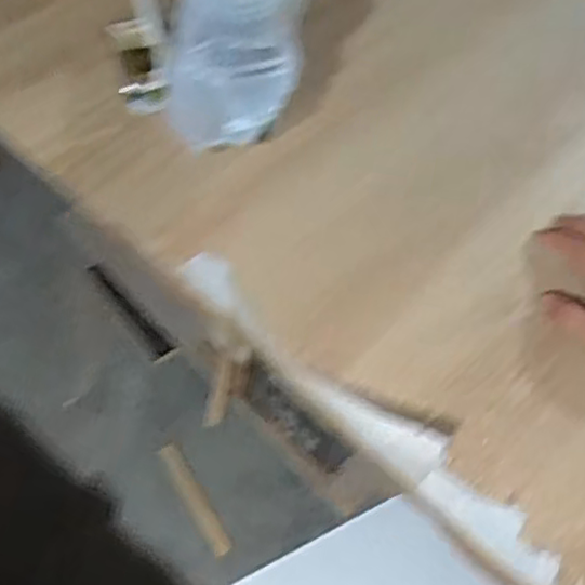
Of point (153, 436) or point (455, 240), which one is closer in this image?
point (455, 240)

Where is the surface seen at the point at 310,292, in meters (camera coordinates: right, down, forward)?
(0.017, 0.000, 0.702)

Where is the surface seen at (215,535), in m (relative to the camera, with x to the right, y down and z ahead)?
(-0.140, 0.440, 1.351)

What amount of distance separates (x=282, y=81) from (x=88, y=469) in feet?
3.054

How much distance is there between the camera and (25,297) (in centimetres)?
166.3

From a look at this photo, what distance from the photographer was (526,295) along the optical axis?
68.7cm

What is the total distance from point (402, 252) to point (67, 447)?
2.919 ft

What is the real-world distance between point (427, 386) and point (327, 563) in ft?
2.582

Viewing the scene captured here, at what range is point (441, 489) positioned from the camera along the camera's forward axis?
589 mm

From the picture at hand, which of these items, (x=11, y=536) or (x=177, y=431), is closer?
(x=11, y=536)

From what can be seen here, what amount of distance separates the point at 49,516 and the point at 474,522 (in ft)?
3.089

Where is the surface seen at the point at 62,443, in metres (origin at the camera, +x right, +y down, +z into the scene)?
(-0.431, 0.283, 1.374)

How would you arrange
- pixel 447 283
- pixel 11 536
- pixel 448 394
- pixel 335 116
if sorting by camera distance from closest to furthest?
pixel 448 394 → pixel 447 283 → pixel 335 116 → pixel 11 536

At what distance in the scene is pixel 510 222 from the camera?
2.458 feet

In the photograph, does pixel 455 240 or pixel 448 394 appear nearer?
pixel 448 394

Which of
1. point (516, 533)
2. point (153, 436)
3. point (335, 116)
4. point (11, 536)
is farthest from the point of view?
point (153, 436)

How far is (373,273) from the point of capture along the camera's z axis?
72.3 cm

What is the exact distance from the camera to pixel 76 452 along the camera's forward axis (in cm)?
137.5

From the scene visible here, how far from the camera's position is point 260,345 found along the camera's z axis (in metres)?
0.660

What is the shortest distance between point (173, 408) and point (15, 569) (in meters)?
0.389

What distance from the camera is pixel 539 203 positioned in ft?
2.497

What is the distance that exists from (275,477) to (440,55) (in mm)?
869

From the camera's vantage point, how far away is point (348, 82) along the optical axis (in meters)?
0.844
